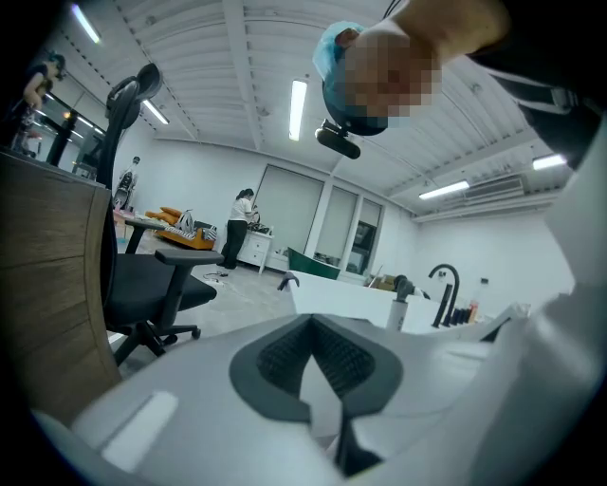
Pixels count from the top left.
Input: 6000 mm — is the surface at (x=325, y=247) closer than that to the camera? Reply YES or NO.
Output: YES
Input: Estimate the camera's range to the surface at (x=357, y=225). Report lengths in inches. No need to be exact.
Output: It's roughly 138 in from the lens.
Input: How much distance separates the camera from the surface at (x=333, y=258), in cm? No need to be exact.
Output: It's 353 cm away.
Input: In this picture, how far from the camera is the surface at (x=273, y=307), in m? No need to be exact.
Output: Its depth is about 1.48 m.
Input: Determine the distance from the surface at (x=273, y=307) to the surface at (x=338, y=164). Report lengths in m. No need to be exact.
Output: About 2.90 m.
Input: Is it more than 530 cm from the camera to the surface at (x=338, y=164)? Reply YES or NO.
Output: NO
